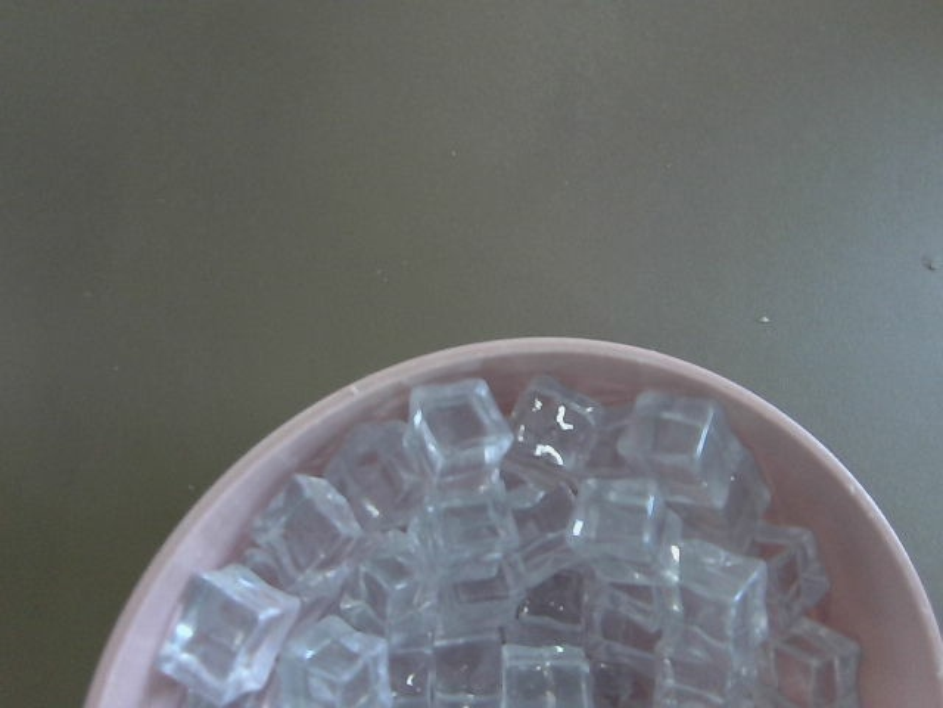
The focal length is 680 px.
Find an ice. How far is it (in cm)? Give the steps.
Pixel: (221, 648)
Endpoints: (182, 613), (274, 656)
Apparent span = √((274 - 182)² + (656 - 613)²) = 102 px
Physical span ≈ 2.4 cm
Depth = focal length × physical span / apparent span = 680 × 2.4 / 102 = 16.0 cm
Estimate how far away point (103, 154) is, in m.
0.24
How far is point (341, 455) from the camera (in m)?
0.18
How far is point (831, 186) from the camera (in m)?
0.28
